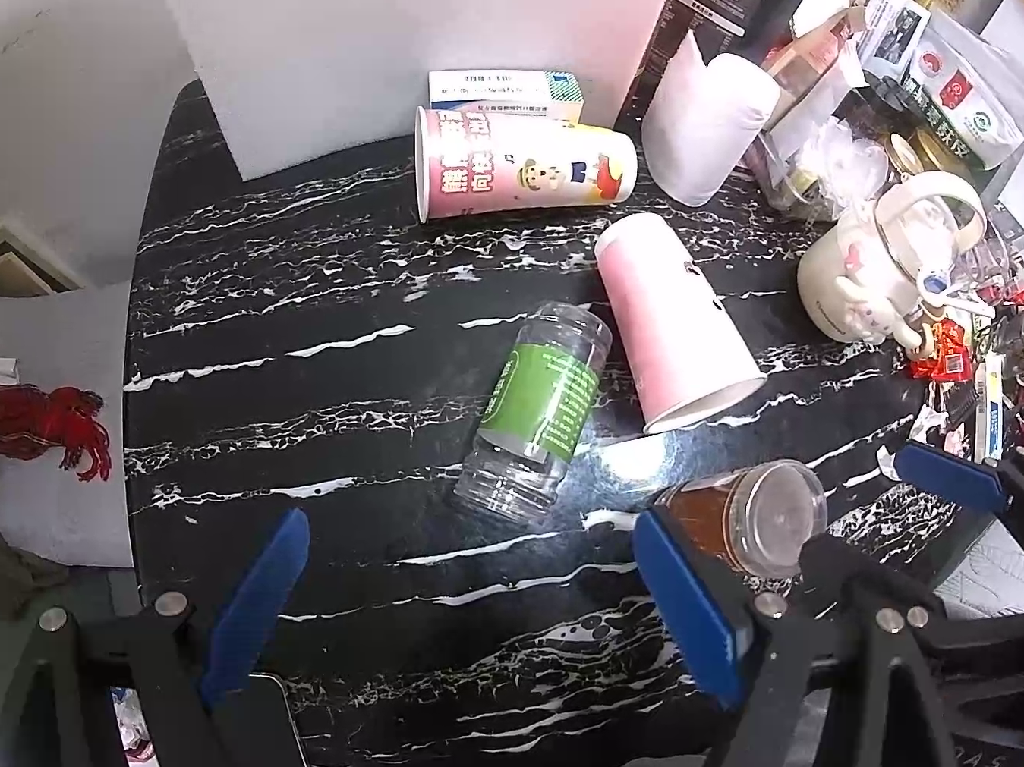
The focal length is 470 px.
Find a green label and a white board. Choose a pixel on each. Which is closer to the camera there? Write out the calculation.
Green label: at (542, 399), depth: about 25.8 cm
White board: at (314, 5), depth: about 22.9 cm
Compare the depths: 22.9 < 25.8
Closer: white board
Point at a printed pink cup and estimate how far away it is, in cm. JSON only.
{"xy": [474, 163], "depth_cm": 29.0}
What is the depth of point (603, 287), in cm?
34.5
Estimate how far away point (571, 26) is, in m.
0.273
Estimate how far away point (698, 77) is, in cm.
27.0
